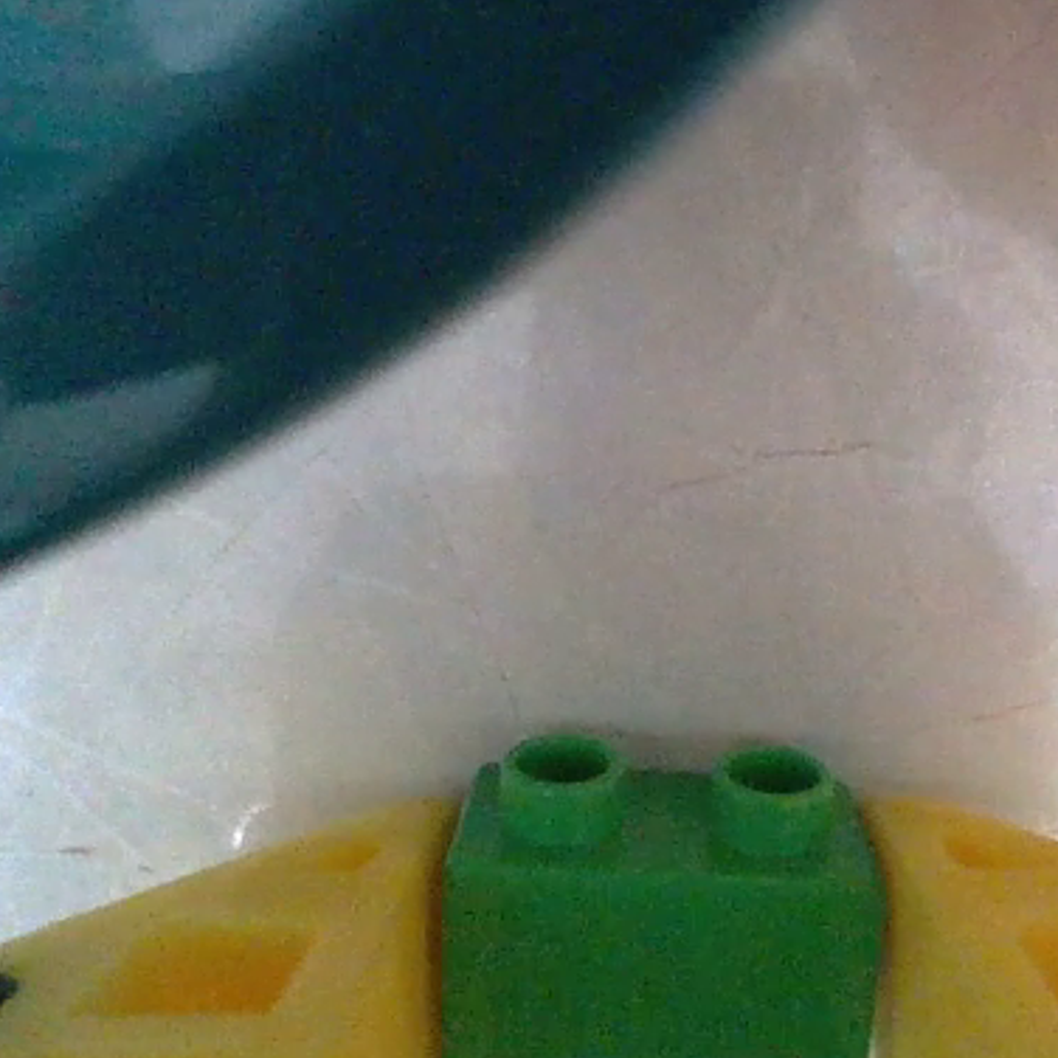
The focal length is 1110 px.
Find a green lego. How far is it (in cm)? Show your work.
Location: (662, 935)
Edges: (445, 922), (882, 922)
Size in pixels = 882 - 445 = 437 px
True size ~ 3.1 cm
Distance from the camera = focal length * true size / size in pixels = 1110 * 3.1 / 437 = 7.9 cm
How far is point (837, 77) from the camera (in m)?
0.082
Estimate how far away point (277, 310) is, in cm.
8.6
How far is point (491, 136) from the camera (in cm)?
8.4
